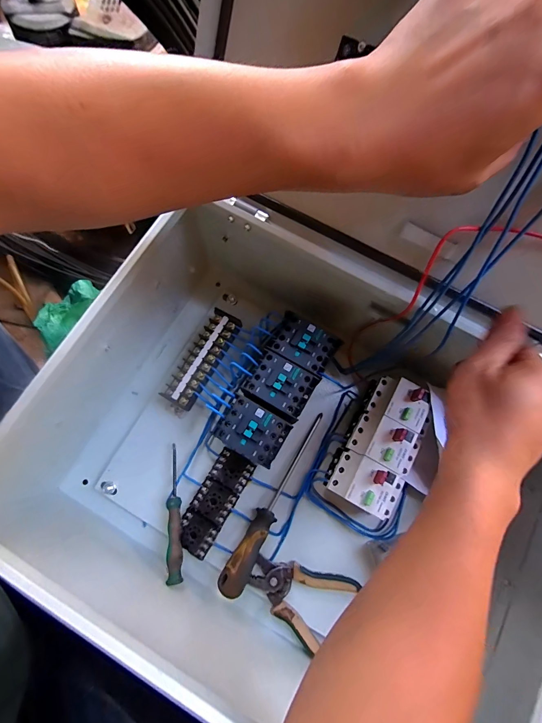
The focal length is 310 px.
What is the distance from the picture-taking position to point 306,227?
1.061 ft

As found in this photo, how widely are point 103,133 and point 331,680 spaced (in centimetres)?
34.1

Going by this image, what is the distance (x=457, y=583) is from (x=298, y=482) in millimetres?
248

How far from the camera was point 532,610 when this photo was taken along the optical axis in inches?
10.57

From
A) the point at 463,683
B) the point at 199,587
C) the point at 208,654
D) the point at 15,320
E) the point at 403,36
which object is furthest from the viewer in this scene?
the point at 15,320

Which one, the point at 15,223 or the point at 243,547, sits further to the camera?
the point at 243,547

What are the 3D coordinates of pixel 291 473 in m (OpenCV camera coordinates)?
(0.028, 0.153, 0.423)

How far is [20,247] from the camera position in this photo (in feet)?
2.267

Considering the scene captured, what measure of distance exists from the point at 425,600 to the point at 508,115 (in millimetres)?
260

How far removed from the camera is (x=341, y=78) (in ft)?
0.495

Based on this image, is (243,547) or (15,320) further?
(15,320)

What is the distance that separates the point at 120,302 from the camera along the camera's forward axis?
17.79 inches

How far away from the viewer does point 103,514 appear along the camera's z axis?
423 millimetres

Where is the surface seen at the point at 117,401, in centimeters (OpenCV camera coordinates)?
(-23.0, 6.0, 46.6)

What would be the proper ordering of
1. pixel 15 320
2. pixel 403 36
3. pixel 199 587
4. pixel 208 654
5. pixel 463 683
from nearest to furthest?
pixel 403 36
pixel 463 683
pixel 208 654
pixel 199 587
pixel 15 320

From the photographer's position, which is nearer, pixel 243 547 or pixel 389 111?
pixel 389 111

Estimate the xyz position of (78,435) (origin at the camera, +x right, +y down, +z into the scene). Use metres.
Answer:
(-0.279, 0.108, 0.449)

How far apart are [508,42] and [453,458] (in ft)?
0.737

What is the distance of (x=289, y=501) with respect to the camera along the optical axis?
1.381 feet

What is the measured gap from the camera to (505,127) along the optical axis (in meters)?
0.144

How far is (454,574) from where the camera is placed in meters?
0.190

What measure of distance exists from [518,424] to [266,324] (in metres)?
0.286

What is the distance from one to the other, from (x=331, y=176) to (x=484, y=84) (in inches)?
2.83
